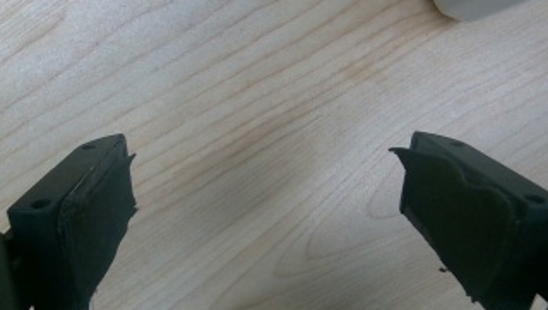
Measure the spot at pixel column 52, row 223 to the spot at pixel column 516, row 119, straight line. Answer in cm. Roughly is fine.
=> Around 17 centimeters, point to point.
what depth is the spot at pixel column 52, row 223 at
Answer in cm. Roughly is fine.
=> 7 centimeters from the camera.
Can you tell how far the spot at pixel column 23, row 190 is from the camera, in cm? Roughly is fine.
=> About 14 centimeters.
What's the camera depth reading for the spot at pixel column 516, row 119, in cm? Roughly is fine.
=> About 16 centimeters from the camera.
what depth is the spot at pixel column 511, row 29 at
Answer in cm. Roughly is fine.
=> Roughly 16 centimeters.
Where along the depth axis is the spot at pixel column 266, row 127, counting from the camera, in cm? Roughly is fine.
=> Looks like 15 centimeters.
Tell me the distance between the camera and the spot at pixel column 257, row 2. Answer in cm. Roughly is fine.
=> Somewhere near 14 centimeters.
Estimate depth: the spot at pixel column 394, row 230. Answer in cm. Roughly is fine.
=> 16 centimeters, roughly.
